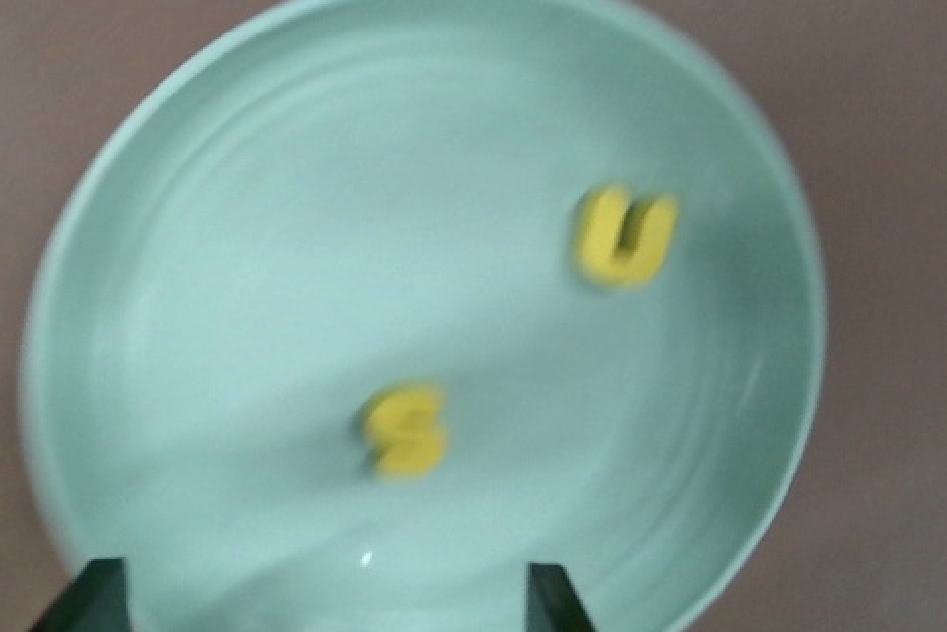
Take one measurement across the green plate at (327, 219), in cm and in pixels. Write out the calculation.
Physical size ≈ 19.6 cm
Edges: (61, 545), (785, 156)
Size in the image = √((785 - 61)² + (545 - 156)²) = 822 px
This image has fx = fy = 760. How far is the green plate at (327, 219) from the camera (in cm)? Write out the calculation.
Distance = focal length × physical size / size in the image = 760 × 19.6 / 822 = 18.1 cm
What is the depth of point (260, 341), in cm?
19.8
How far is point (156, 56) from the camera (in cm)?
18.2
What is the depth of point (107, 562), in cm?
14.5
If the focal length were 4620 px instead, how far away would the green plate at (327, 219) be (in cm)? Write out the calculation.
Distance = focal length × physical size / size in the image = 4620 × 19.6 / 822 = 110.2 cm
